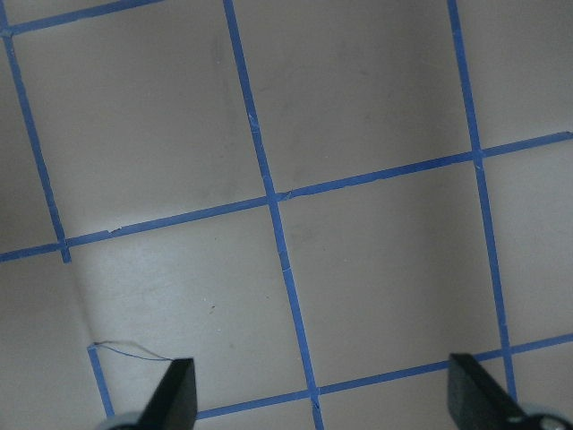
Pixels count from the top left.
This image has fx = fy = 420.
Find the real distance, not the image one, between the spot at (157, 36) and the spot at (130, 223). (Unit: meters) 0.209 m
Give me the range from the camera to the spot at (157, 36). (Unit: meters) 0.451 m
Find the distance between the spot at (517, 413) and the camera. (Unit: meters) 0.110 m
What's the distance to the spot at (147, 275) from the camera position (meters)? 0.485 m
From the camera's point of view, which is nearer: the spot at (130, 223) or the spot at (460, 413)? the spot at (460, 413)
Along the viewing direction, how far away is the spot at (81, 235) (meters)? 0.478 m
